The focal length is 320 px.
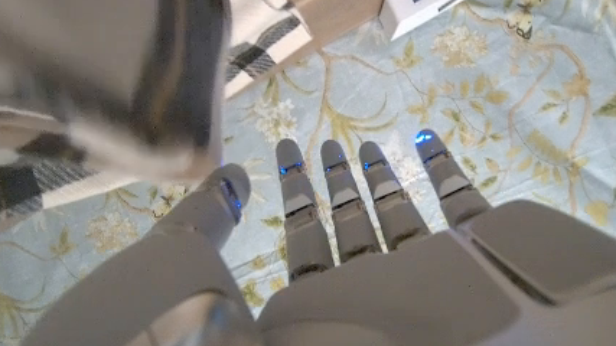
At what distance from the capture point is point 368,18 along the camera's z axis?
1.727 ft

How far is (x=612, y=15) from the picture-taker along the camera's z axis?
481 millimetres

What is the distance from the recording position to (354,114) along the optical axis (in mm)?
548

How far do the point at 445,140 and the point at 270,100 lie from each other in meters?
0.305

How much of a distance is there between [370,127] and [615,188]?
0.420 meters

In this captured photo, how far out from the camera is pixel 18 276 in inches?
24.31

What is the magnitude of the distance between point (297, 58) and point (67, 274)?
546 millimetres

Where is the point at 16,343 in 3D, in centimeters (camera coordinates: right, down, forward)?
(-53.3, 29.0, 62.1)

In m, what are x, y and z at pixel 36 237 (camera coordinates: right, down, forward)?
(-0.487, 0.108, 0.613)

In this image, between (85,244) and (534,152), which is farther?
(85,244)

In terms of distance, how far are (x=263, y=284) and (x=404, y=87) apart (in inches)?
15.73

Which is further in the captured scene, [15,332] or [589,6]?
[15,332]

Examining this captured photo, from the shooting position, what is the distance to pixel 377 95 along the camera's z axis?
1.787ft

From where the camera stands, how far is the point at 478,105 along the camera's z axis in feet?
1.738

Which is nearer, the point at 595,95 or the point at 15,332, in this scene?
the point at 595,95

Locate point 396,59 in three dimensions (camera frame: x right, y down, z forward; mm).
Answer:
(152, -176, 543)

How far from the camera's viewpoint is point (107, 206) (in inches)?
23.54

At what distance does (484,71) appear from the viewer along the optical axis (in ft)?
1.744

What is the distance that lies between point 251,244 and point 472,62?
18.76 inches

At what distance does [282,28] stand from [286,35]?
1.7cm

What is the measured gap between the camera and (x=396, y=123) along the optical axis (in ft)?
1.775
